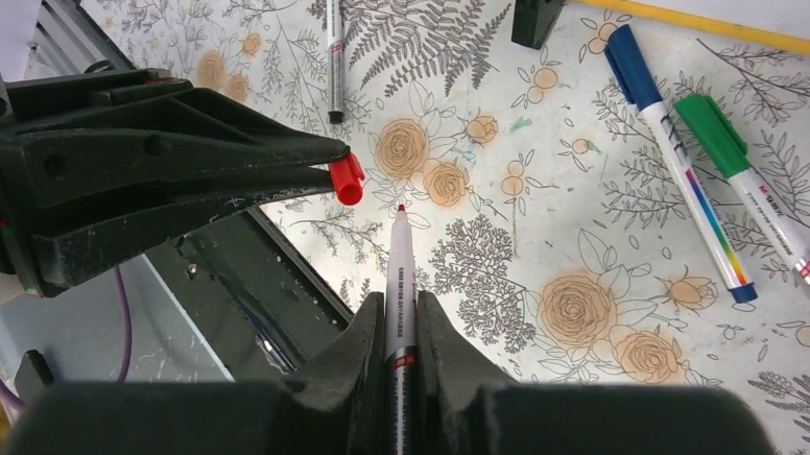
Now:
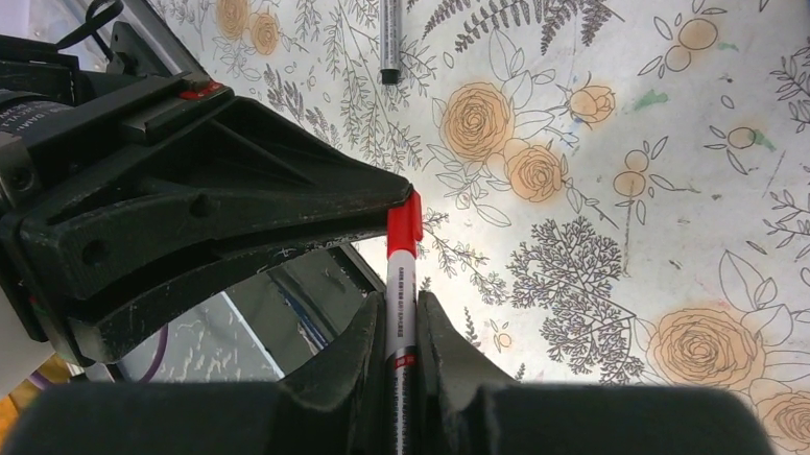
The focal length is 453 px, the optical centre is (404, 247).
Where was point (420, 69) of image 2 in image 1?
[359, 111]
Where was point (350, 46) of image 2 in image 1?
[305, 97]
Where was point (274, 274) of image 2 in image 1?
[235, 293]
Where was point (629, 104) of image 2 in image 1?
[507, 128]
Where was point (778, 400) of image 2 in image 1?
[628, 341]
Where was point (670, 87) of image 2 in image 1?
[532, 114]
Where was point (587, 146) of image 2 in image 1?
[481, 160]
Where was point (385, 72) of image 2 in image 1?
[332, 113]
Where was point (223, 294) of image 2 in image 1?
[187, 319]
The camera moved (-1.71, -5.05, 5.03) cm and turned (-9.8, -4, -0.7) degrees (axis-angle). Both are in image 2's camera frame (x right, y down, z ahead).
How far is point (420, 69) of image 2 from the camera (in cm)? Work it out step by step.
Same point in image 1: (359, 111)
Lens distortion: small
With the camera's turn undone = (359, 111) rotated by (9.8, 4, 0.7) degrees = (391, 21)
Disparity in y = 21 - 69 = -48 px
Pixels from centre = 21 - 247 = -226 px
Depth = (focal length · move down - pixels from centre · move ahead) / disparity = (453 · (-5.05) - (-226) · 5.03) / (-48) = (-2287.65 - (-1136.78)) / (-48) = -1150.87 / (-48) = 24.0 cm
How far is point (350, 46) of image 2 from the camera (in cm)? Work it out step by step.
Same point in image 1: (305, 97)
Lens distortion: small
With the camera's turn undone = (305, 97) rotated by (9.8, 4, 0.7) degrees = (334, 6)
Disparity in y = 6 - 46 = -40 px
Pixels from centre = 6 - 247 = -241 px
Depth = (focal length · move down - pixels from centre · move ahead) / disparity = (453 · (-5.05) - (-241) · 5.03) / (-40) = (-2287.65 - (-1212.23)) / (-40) = -1075.42 / (-40) = 26.9 cm
